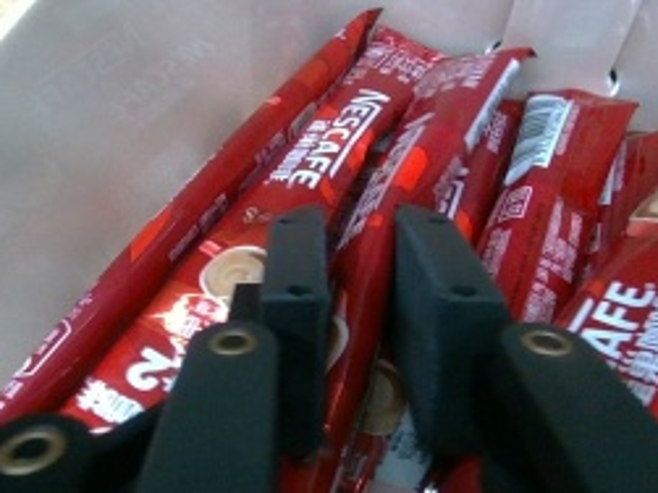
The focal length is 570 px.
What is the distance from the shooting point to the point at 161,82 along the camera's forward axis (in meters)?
0.106

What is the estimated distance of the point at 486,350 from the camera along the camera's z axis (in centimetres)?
7.5

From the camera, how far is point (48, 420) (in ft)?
0.197

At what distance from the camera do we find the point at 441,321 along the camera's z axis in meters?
0.075

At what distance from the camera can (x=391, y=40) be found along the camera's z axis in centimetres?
15.6

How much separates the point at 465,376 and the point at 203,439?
0.038 meters

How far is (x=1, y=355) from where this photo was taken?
80 millimetres

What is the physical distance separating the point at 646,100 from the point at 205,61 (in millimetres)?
109

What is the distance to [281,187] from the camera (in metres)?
0.102

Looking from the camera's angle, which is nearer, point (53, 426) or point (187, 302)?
point (53, 426)

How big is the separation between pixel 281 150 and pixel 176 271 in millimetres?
36

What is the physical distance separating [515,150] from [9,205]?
10.2 centimetres

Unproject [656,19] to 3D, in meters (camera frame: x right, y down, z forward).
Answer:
(0.072, -0.050, 0.127)

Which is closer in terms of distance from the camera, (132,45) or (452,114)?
(132,45)

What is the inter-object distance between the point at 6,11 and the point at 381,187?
9.05 inches

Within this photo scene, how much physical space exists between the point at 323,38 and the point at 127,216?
83mm

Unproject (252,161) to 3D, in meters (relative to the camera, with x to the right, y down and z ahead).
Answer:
(-0.015, -0.016, 0.107)

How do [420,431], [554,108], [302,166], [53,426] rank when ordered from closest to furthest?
[53,426] → [420,431] → [302,166] → [554,108]

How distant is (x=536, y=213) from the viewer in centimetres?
10.3

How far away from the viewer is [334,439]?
8.3cm

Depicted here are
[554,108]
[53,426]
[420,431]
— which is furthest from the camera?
[554,108]

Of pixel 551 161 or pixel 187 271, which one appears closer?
pixel 187 271

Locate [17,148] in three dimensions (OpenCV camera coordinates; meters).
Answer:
(-0.047, -0.015, 0.082)
